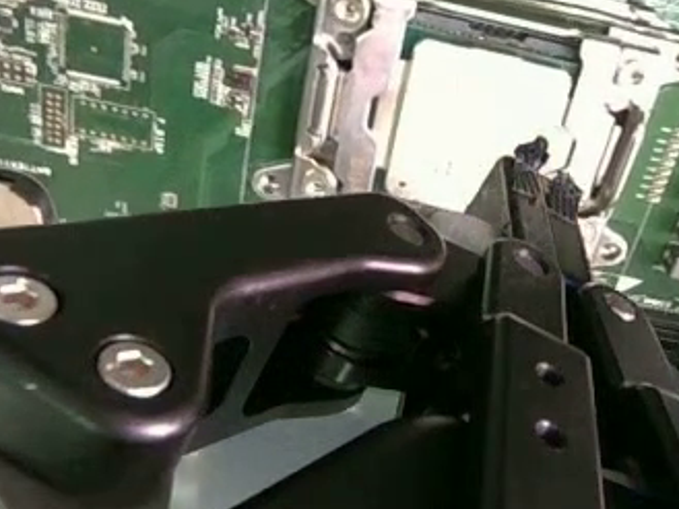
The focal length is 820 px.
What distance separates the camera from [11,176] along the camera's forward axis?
22.3cm

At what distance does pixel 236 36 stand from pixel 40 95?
0.05 metres

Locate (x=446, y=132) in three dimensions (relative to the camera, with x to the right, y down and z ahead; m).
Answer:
(0.026, -0.030, 0.198)

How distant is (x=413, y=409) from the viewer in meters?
0.12

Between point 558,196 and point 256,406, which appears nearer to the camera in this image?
point 256,406

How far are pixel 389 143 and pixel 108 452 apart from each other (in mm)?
142

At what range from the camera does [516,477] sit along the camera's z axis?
75 millimetres

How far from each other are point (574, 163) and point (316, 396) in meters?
0.12

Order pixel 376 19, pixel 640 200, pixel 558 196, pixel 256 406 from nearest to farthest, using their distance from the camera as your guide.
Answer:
1. pixel 256 406
2. pixel 558 196
3. pixel 376 19
4. pixel 640 200

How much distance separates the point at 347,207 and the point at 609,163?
11.1 cm

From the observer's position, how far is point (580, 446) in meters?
0.08

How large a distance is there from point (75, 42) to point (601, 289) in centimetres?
14.0

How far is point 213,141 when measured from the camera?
214mm

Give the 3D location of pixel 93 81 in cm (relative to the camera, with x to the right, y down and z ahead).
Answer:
(-5.9, -4.2, 20.9)

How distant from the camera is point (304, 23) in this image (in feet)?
0.64

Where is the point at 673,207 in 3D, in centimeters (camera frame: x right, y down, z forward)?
(9.0, -1.3, 21.1)

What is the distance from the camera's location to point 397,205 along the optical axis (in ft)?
0.40

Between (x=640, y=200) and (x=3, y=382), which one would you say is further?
(x=640, y=200)

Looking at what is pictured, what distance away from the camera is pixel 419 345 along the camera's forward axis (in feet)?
0.38

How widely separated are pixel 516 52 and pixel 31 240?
0.14 m

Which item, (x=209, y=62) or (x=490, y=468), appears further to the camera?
(x=209, y=62)

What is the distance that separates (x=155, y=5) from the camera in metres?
0.20

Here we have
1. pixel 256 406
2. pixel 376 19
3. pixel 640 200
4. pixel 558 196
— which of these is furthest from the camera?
pixel 640 200
